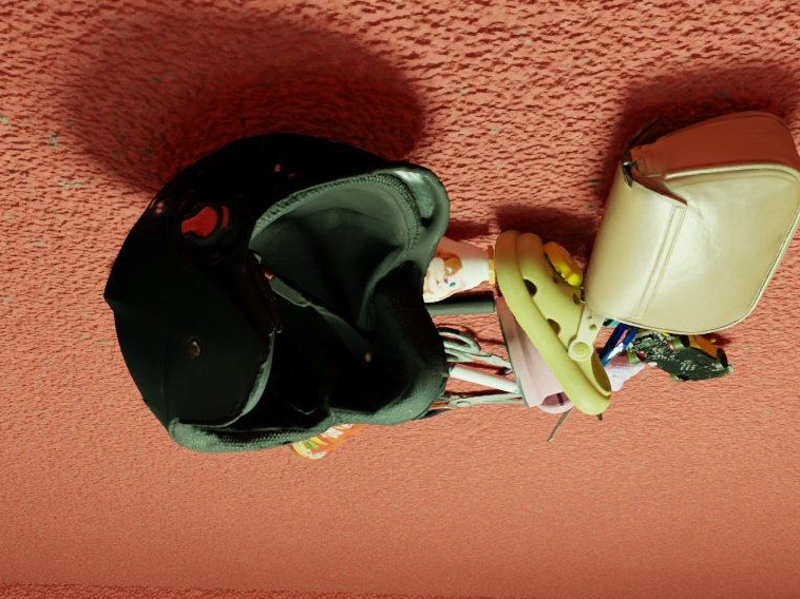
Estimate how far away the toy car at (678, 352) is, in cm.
109.0
